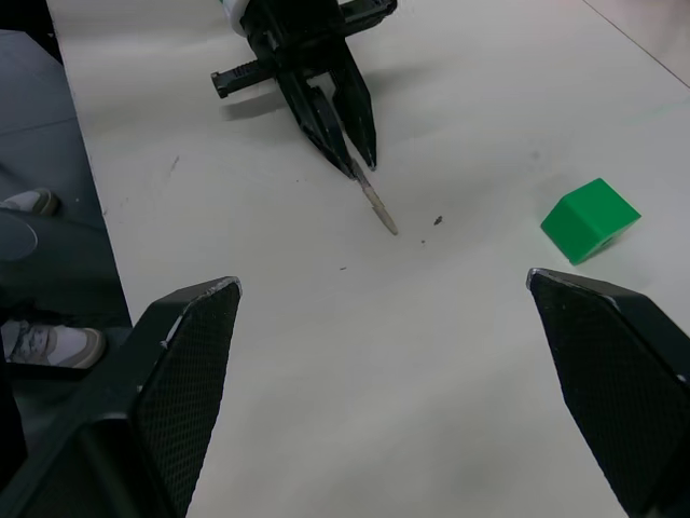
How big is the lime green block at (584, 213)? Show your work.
Physical size ~ 3.0 cm
Endpoints: (567, 194), (608, 241)
Size in pixels = sqrt((608 - 567)**2 + (241 - 194)**2) = 62 px
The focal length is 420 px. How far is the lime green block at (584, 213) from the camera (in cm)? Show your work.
Depth = focal length * physical size / size in pixels = 420 * 3.0 / 62 = 20.3 cm
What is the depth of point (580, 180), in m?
0.258
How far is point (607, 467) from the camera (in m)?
0.074
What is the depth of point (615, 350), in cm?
7.0
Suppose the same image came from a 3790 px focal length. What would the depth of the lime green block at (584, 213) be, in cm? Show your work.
Depth = focal length * physical size / size in pixels = 3790 * 3.0 / 62 = 183.4 cm
